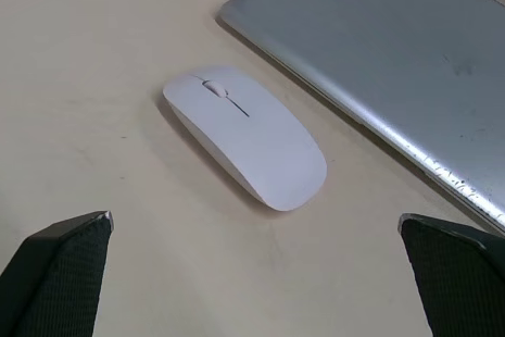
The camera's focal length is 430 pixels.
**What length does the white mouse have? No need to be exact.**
Approx. 10 cm

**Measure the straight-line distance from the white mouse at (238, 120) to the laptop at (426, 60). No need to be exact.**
Approx. 17 cm

